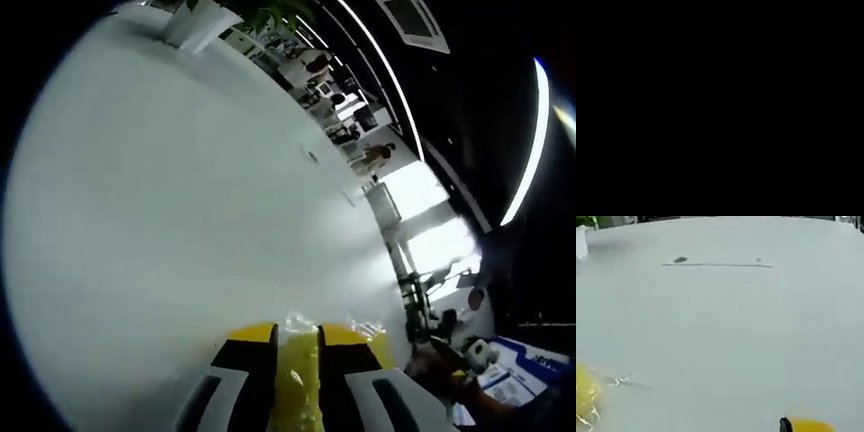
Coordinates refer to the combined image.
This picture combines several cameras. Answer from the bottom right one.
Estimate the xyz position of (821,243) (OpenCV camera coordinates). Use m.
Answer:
(0.348, -0.248, 0.691)

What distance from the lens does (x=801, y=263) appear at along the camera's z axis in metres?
0.56

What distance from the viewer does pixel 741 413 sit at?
9.72 inches

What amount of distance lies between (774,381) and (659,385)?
14.3cm

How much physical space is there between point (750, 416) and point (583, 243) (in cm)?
82.3

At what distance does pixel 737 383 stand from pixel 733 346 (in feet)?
0.22

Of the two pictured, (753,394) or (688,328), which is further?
(688,328)

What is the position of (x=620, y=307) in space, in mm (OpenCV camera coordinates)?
(-196, -32, 434)

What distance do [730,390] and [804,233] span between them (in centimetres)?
71.4

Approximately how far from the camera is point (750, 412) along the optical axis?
0.25 m

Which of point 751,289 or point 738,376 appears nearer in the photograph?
point 738,376

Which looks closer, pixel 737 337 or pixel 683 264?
pixel 737 337

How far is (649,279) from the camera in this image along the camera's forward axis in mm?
529

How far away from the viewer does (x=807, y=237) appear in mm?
740

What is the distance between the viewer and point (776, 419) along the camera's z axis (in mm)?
239

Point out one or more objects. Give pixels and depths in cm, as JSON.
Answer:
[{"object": "big white table", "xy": [749, 345], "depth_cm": 33.5}]

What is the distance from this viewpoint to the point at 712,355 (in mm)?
322

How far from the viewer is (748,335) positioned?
1.159 ft
